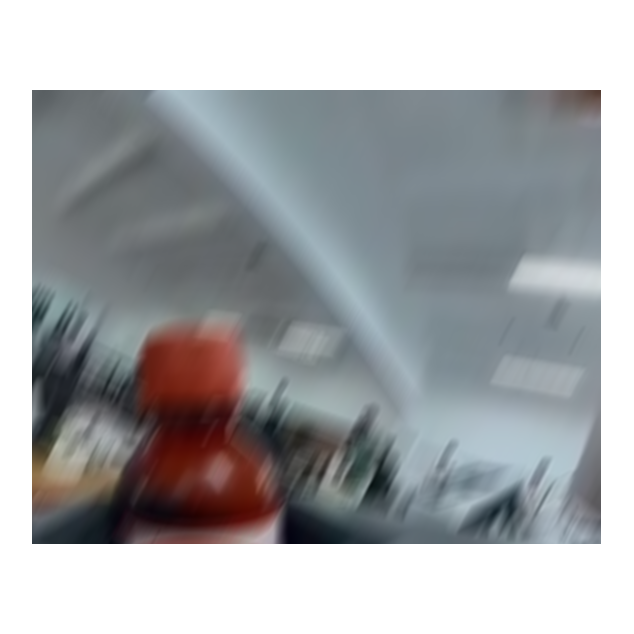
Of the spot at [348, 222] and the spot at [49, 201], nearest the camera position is the spot at [348, 222].
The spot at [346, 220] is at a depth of 276 cm.
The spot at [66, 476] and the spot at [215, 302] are 662 cm apart.
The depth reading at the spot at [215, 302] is 697 cm.
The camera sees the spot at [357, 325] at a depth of 293 cm.
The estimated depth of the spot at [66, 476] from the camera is 61 cm.
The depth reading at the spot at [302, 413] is 639 cm.
